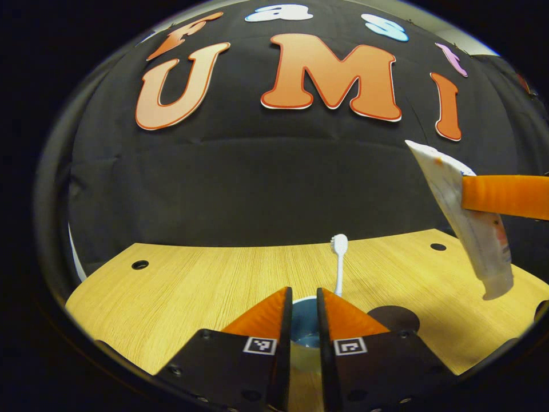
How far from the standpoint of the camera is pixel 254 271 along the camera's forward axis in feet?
1.34

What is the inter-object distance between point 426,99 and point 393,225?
0.51 metres

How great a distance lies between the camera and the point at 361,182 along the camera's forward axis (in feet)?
1.47

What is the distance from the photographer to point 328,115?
0.39m

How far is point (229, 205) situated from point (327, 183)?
26.6cm

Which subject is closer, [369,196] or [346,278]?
[346,278]

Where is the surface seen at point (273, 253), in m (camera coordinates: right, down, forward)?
(-0.007, 0.148, 0.493)

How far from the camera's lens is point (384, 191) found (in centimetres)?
45.5

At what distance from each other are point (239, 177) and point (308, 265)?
0.980 ft

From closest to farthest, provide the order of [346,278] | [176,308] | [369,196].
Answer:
[176,308] → [346,278] → [369,196]

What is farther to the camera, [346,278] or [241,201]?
[241,201]

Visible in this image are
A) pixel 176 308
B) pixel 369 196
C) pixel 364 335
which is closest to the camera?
pixel 364 335

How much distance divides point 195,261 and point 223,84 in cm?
53.2

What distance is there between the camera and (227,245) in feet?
1.71

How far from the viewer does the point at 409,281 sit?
285 millimetres

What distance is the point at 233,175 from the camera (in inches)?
17.59

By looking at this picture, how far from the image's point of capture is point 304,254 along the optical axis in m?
0.47

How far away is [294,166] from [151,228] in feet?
1.64

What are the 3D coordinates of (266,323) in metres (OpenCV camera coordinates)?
(-0.008, 0.078, 0.087)

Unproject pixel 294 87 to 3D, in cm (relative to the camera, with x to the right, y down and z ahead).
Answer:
(3.4, -33.1, 35.9)

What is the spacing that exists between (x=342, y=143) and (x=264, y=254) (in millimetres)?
392

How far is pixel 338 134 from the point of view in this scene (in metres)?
0.41
